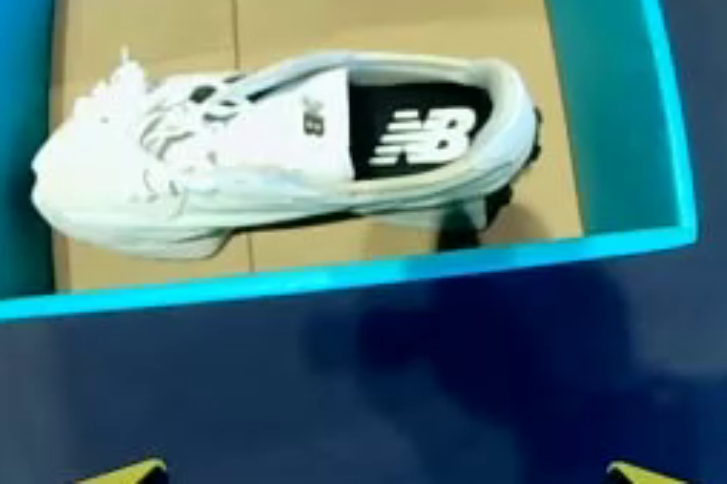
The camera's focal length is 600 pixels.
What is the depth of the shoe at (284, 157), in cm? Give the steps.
Actual size ≈ 7.6 cm
Edges: (280, 63), (287, 220)
Size in pixels = √((287 - 280)² + (220 - 63)²) = 157 px
Distance from the camera = focal length · actual size / size in pixels = 600 · 7.6 / 157 = 29.0 cm
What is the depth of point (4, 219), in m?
0.316
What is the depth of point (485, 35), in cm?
37.4
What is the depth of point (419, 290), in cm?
37.4
